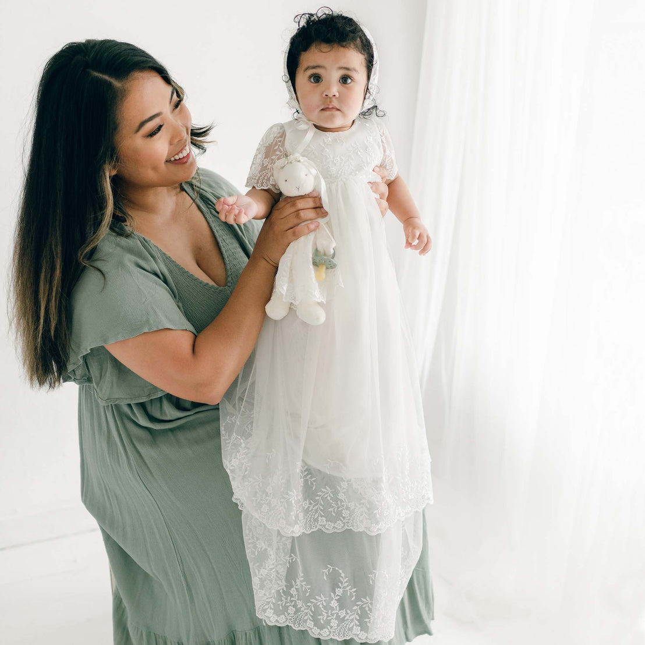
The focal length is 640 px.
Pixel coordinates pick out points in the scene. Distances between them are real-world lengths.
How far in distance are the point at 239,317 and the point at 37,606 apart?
1476 millimetres

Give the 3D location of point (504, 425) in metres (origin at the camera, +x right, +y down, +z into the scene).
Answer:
(0.58, 0.33, 2.04)

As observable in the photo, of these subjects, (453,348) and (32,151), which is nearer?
(32,151)

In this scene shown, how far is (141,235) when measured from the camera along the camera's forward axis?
49.5 inches

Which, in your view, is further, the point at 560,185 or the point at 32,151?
the point at 560,185

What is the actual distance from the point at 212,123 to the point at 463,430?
4.66ft

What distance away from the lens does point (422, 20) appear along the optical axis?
8.32 ft

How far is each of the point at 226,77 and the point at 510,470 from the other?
65.3 inches

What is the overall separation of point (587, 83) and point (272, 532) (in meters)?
1.33

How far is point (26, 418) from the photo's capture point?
2211 mm

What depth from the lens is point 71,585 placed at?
2.14 meters

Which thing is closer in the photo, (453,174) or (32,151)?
(32,151)

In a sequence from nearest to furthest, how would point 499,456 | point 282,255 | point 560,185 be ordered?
point 282,255 → point 560,185 → point 499,456

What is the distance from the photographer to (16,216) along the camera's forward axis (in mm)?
2008

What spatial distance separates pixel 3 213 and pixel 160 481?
121 centimetres

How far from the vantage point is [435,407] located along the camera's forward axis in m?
2.58

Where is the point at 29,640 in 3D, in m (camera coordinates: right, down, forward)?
(-0.87, 0.95, 1.89)

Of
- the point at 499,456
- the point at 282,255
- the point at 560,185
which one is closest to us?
the point at 282,255

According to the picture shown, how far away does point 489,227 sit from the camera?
83.0 inches

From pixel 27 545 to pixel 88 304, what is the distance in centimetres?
156

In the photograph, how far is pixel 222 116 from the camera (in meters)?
2.29

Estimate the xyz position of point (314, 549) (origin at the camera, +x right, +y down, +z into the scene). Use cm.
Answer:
(-2, 43, 122)

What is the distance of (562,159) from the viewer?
1.75 m
